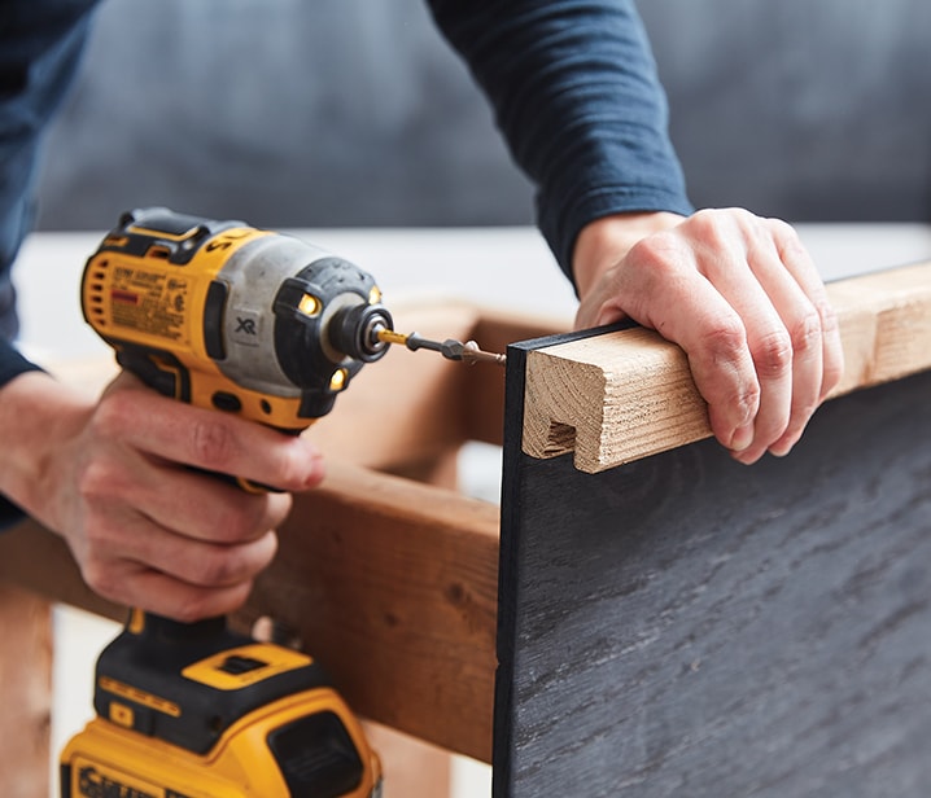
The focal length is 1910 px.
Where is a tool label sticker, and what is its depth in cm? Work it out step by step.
Pixel: (151, 302)
Opposite edges: (112, 279), (188, 334)
Span in the image = √((188 − 112)² + (334 − 279)²) = 94 px
Actual span ≈ 3.7 cm
Distance = focal length × actual span ÷ span in the image = 1910 × 3.7 ÷ 94 = 75.2 cm
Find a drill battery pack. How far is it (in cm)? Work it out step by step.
Pixel: (215, 722)
Opposite edges: (96, 709), (363, 737)
Span in the image = √((363 − 96)² + (737 − 709)²) = 268 px
Actual span ≈ 10.7 cm
Distance = focal length × actual span ÷ span in the image = 1910 × 10.7 ÷ 268 = 76.3 cm
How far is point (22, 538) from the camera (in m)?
0.894
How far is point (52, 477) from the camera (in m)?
0.809
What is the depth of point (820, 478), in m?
0.756
